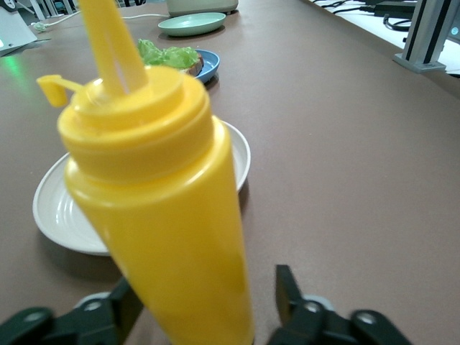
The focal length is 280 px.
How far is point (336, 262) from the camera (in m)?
0.192
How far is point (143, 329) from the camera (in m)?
0.170
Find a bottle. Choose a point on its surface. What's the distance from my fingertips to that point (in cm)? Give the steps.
Where the fingertips would meet: pixel (213, 275), depth: about 16.4 cm
Bottle: pixel (159, 195), depth: about 6.2 cm
Ahead = object depth - fingertip depth = 6.2 - 16.4 = -10.2 cm
Right of the fingertips: about -0.5 cm
Down from the fingertips: about -5.5 cm
Distance = sqrt(ahead^2 + right^2 + down^2) = sqrt((-10.2)^2 + (-0.5)^2 + (-5.5)^2) = 11.6 cm
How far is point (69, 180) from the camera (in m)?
0.066
